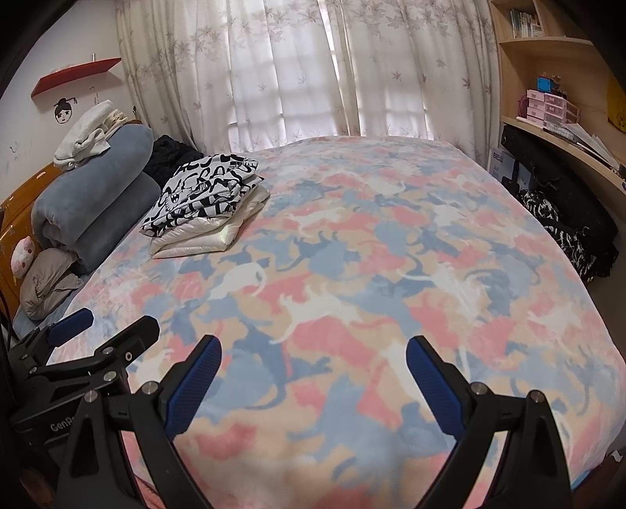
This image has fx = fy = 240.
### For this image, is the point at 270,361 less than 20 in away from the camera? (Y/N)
Y

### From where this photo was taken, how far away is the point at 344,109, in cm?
115.1 cm

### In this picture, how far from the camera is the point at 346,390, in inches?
10.7 in

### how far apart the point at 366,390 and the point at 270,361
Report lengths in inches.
5.5 in

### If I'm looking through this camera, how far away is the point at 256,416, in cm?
25.2 cm

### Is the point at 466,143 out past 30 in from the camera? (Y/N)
Y

